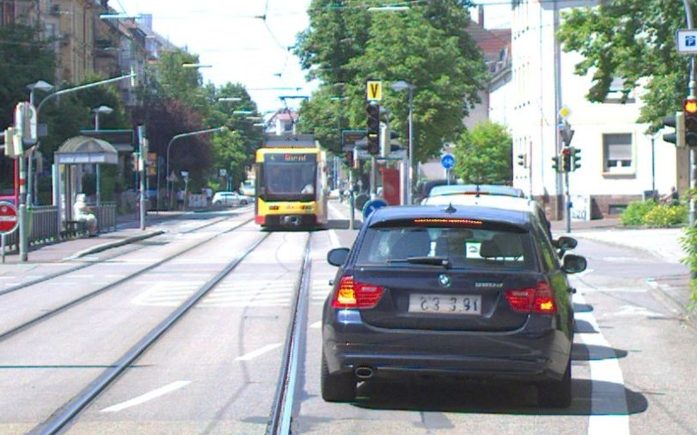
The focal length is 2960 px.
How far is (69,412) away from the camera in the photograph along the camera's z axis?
20068mm

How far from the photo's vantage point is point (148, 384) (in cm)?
2305

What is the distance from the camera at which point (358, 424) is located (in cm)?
1920

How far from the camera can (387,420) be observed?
19.5 m

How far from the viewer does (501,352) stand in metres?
19.9

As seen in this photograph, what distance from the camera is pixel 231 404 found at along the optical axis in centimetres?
2081

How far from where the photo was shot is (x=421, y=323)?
2008 centimetres

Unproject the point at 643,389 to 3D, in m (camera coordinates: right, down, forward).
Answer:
(2.31, 1.34, 23.15)

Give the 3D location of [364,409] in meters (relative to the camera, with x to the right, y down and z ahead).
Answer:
(0.11, 1.30, 20.14)

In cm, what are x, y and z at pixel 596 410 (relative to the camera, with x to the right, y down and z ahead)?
(173, 134, 2067)

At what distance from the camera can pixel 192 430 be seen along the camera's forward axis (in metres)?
18.7

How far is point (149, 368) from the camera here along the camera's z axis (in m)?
25.2
